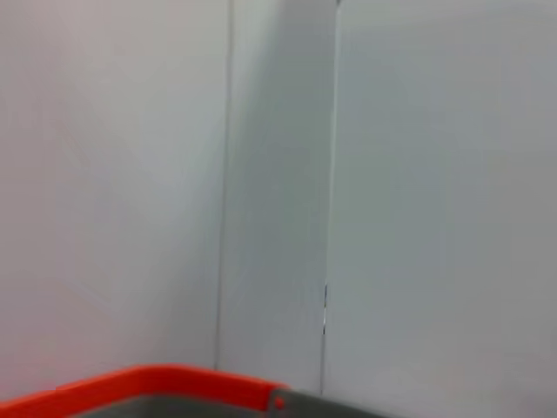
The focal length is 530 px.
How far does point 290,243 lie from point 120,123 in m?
0.395

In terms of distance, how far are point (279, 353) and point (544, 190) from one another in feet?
1.562

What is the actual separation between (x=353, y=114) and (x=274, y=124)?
278mm

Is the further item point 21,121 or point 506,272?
point 506,272

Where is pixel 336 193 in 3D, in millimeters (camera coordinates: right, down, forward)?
(118, -35, 982)

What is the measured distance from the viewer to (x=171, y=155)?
1.745 ft

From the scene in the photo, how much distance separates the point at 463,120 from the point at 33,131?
70.0cm

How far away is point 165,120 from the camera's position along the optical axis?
52.2 cm

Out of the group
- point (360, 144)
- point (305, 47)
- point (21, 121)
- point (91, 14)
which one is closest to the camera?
point (21, 121)

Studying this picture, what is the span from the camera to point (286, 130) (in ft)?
2.553

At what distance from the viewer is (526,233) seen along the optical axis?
833 millimetres

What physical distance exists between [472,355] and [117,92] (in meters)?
0.694

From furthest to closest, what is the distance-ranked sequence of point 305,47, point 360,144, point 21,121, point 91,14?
point 360,144 > point 305,47 > point 91,14 > point 21,121

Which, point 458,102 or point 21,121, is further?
point 458,102

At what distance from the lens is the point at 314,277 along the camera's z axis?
90.5 centimetres

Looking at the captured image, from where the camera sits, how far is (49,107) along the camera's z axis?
0.402 m

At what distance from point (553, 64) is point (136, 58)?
0.659 m

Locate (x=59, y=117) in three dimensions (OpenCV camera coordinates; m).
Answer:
(-0.163, -0.073, 0.410)

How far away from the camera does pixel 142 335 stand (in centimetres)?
50.3

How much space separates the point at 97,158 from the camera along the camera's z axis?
1.459 ft

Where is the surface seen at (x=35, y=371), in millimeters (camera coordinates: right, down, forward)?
(-176, 118, 398)

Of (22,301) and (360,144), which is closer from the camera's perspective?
(22,301)

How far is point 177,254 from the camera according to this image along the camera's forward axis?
0.547m
